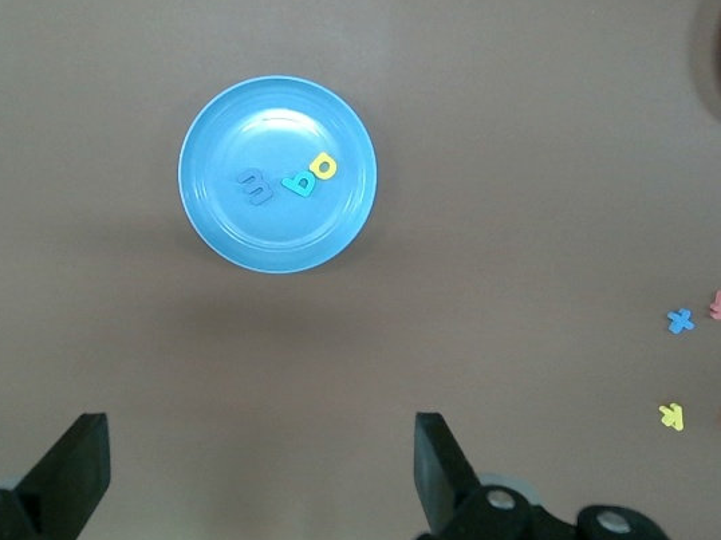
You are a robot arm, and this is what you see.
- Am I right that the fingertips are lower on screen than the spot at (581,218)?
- yes
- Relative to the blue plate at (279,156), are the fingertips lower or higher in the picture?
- lower
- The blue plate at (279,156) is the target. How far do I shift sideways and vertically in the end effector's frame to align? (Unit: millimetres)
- 8 millimetres to the left, then 103 millimetres up
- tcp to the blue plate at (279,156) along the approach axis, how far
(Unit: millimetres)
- 380 millimetres
